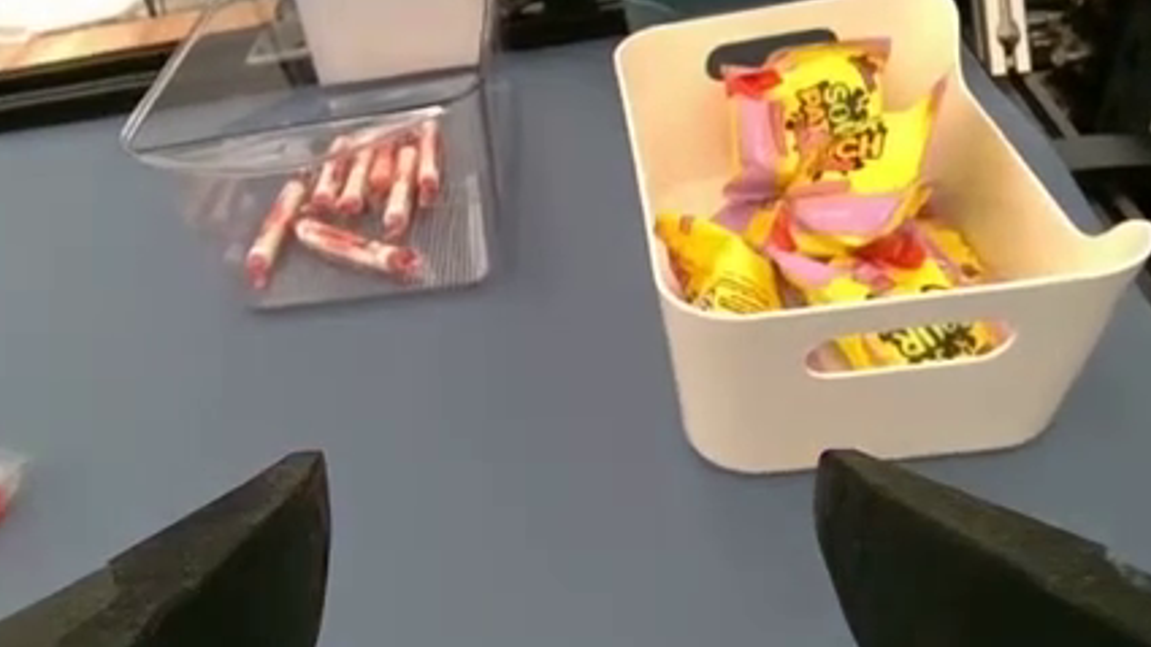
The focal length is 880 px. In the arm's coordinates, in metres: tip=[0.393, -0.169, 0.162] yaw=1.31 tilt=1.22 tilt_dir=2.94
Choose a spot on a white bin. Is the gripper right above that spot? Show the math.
White bin: pixel (889, 385)
Spot straight below the gripper: below the image
Offset right in the image ~ 0.095 m
Offset up in the image ~ 0.123 m
Image right, in the arm's axes = (cos(yaw), sin(yaw)) = (cos(1.31), sin(1.31)) = (0.258, 0.966)
Image up, in the arm's axes = (-sin(yaw), cos(yaw)) = (-0.966, 0.258)
Move = offset right * image right + offset up * image up = 0.095 * (0.258, 0.966) + 0.123 * (-0.966, 0.258) = (-0.094, 0.124) m
Target = tip + move = (0.393, -0.169) + (-0.094, 0.124) = (0.299, -0.045) m
Length of the move = sqrt((-0.094)**2 + 0.124**2) = 0.156 m
Lined up (within 0.02 m)? 0.156 >= 0.02, so no
